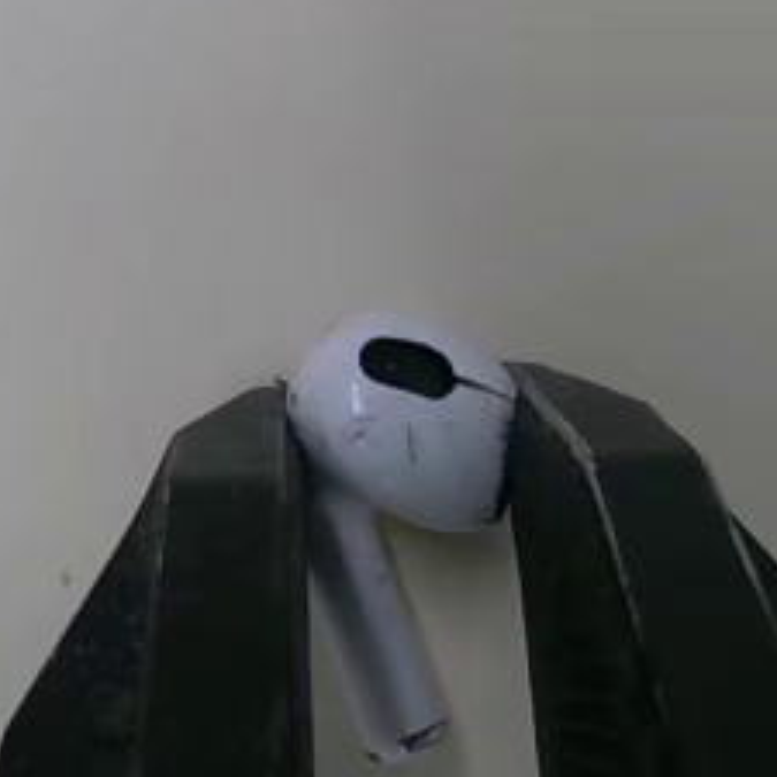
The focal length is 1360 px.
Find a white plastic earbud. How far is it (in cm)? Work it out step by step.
Pixel: (398, 405)
Edges: (366, 742), (409, 319)
Size in the image = sqrt((409 - 366)^2 + (742 - 319)^2) = 425 px
Physical size: about 3.1 cm
Distance from the camera = focal length * physical size / size in the image = 1360 * 3.1 / 425 = 9.9 cm
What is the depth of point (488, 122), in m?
0.107
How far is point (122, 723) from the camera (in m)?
0.066
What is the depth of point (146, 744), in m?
0.065
